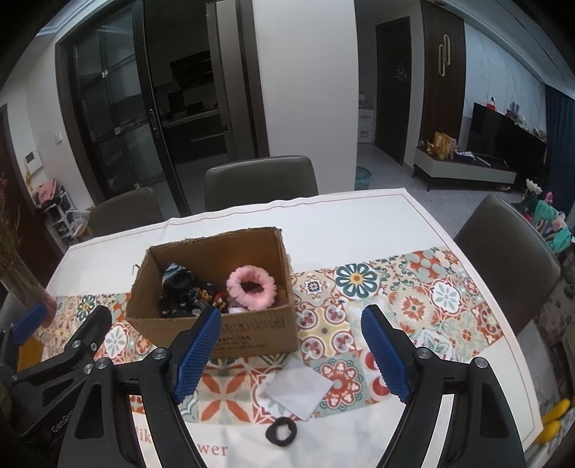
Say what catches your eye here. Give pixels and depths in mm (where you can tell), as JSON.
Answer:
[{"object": "pink scrunchie", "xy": [252, 287]}, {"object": "white cloth", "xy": [299, 393], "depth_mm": 289}, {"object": "black hair tie", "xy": [281, 431]}]

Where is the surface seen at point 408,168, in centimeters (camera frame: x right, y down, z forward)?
(152.9, -103.2, 246.2)

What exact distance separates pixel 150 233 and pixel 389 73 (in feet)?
11.346

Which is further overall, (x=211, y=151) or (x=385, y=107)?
(x=211, y=151)

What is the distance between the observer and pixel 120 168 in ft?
4.381

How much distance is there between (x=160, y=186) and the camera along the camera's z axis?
1.535 metres

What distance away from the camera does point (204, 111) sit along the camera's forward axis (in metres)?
2.746

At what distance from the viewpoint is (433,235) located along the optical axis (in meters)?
0.526

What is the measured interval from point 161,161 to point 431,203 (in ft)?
8.168

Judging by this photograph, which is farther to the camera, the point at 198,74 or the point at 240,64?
the point at 198,74

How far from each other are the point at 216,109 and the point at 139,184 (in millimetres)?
1940

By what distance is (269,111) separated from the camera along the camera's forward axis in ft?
3.832

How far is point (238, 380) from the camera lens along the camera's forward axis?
31.2 cm

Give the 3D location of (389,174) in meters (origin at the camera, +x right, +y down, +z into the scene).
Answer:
(1.208, -0.903, 2.426)

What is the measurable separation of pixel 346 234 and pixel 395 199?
0.260 m

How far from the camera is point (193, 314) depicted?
313mm

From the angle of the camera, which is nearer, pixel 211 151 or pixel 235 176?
pixel 235 176

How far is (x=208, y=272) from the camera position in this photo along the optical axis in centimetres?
38.8
